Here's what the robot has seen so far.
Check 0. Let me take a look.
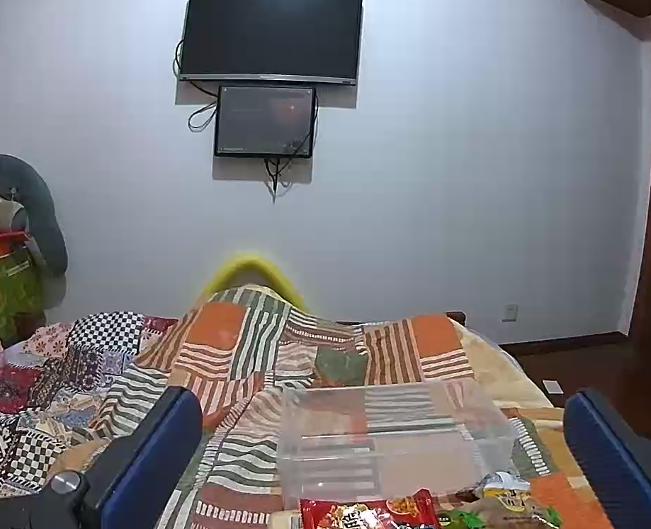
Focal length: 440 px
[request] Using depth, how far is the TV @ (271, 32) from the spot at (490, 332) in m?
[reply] 1.76 m
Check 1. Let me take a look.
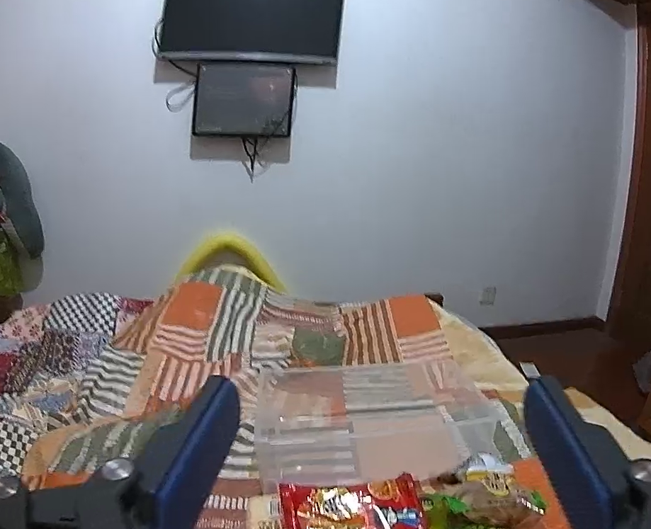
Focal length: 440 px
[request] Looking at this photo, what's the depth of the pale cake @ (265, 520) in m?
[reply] 0.33 m
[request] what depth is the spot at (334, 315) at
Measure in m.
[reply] 1.08 m
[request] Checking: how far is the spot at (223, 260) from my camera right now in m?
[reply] 1.82 m
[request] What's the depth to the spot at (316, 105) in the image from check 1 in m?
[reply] 1.74 m
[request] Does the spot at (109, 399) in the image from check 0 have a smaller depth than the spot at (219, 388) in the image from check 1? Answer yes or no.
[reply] no
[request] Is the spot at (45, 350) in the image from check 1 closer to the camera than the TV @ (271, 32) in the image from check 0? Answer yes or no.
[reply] yes
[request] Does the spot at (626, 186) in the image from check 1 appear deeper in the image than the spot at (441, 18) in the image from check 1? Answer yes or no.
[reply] yes
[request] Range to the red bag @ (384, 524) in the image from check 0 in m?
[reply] 0.31 m
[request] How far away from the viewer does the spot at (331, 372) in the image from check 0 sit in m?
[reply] 0.84 m
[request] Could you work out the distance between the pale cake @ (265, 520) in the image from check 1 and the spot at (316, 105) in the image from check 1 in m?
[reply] 1.66 m
